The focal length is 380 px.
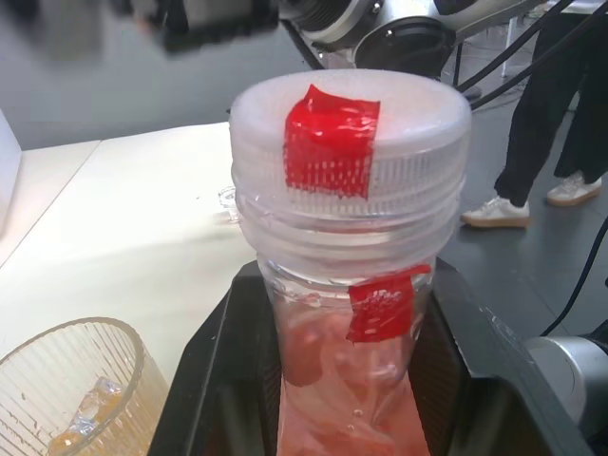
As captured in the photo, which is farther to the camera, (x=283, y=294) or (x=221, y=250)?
(x=221, y=250)

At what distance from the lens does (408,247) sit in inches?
2.22

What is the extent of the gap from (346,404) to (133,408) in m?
0.101

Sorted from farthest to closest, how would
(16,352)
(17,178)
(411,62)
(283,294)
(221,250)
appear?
1. (17,178)
2. (221,250)
3. (411,62)
4. (16,352)
5. (283,294)

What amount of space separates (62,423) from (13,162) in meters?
0.498

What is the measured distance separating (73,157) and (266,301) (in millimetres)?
628

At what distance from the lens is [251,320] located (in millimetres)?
63

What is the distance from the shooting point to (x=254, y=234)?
0.061 metres

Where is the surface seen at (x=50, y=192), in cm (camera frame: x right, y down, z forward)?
(-33.0, -4.2, 48.7)

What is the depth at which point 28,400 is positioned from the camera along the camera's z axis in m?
0.156

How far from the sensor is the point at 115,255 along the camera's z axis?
1.180ft

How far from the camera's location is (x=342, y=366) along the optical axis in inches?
2.58

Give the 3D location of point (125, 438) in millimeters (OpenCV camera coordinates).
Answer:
(-64, 77, 133)

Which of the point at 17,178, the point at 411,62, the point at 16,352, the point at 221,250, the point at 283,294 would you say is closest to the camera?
the point at 283,294

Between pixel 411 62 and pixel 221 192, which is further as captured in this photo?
pixel 221 192

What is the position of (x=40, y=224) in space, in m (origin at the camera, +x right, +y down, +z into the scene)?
(-0.300, 0.000, 0.424)

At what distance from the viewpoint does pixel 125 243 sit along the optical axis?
14.69 inches

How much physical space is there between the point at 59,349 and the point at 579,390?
38.2 cm

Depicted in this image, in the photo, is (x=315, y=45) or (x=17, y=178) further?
(x=17, y=178)

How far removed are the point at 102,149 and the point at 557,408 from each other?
657 mm

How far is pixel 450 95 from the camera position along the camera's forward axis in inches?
2.43

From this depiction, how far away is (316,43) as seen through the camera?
25.7 cm
